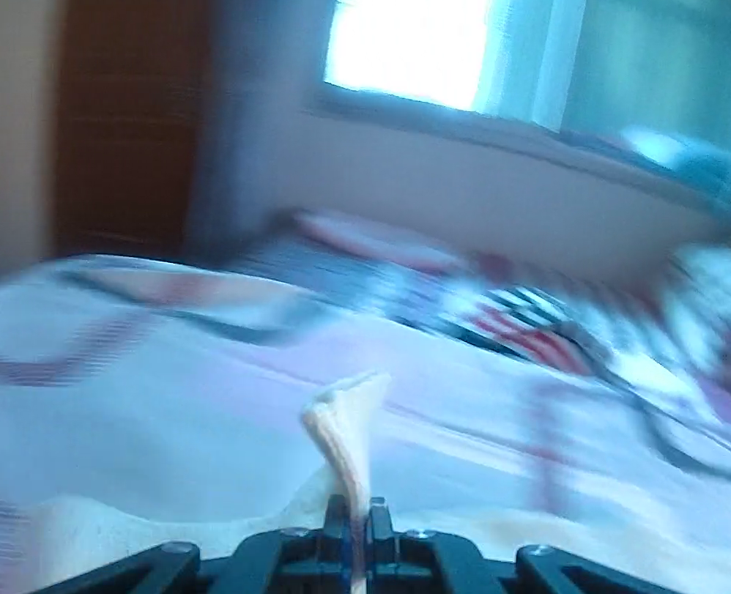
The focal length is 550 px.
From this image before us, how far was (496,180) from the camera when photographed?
1.838 m

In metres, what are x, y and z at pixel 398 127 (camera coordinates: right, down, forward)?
(0.112, -0.595, 1.841)

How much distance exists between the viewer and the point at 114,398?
30.8 cm

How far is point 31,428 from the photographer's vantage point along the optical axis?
0.262 m

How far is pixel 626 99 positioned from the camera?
1849 mm

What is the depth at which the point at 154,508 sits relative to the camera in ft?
0.779

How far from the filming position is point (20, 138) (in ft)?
6.444

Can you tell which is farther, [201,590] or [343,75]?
[343,75]

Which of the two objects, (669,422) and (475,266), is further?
(475,266)

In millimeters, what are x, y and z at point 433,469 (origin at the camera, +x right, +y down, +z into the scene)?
(42, 104, 317)

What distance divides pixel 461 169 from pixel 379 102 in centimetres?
36.9

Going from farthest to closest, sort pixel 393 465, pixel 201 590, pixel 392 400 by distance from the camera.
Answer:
pixel 392 400, pixel 393 465, pixel 201 590

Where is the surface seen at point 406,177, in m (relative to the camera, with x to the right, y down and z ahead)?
(0.143, -0.419, 1.877)

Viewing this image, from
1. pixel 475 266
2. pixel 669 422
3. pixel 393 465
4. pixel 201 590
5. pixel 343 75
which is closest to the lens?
pixel 201 590

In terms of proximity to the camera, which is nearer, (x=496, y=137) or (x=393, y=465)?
(x=393, y=465)

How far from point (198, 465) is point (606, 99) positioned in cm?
206.3

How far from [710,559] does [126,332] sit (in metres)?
0.440

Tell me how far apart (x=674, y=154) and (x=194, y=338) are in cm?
210.9

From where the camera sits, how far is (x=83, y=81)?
195.0 cm

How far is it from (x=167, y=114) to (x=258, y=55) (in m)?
0.452

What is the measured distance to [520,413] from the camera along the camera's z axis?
401 millimetres

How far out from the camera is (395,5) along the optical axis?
1.865 metres

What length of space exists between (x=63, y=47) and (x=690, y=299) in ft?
8.419
